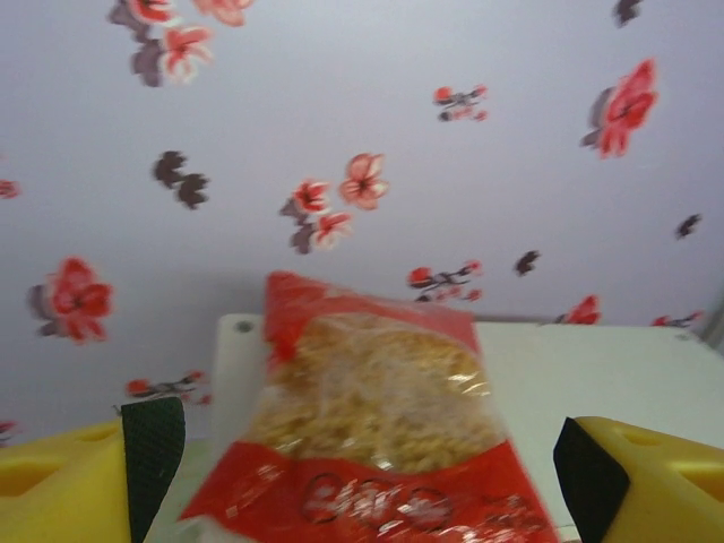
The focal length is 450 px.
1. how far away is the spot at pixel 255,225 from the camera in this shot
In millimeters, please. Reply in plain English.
It's 523 millimeters away.
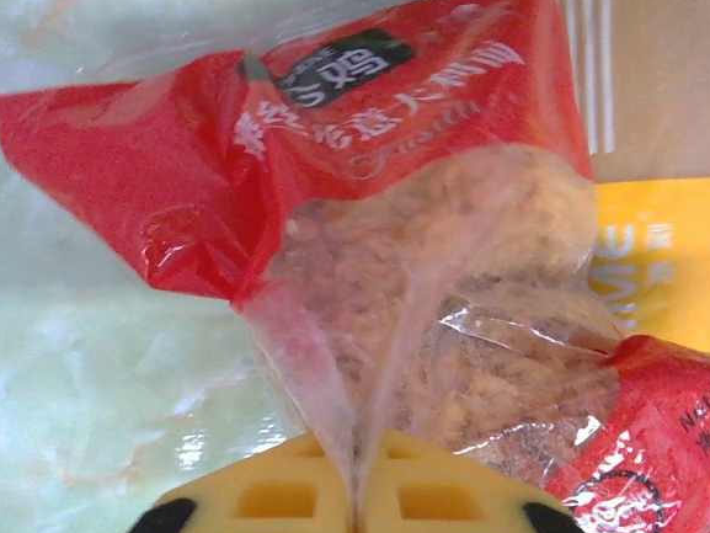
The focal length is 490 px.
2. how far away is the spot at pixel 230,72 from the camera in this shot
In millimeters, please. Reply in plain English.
It's 166 millimeters away.
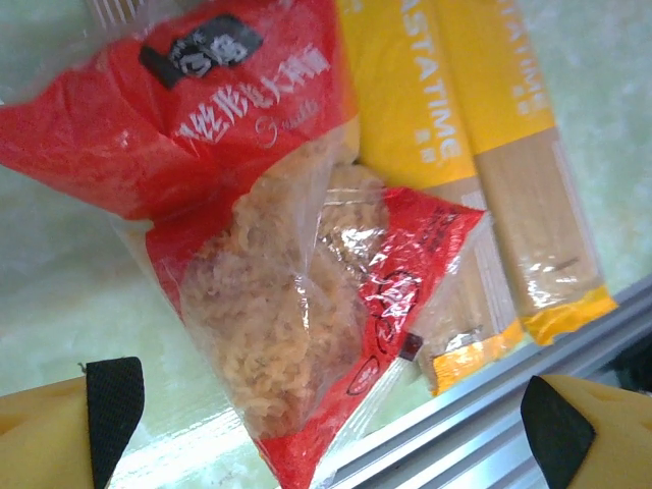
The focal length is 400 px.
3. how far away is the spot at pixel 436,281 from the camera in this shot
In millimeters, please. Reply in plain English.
It's 216 millimeters away.
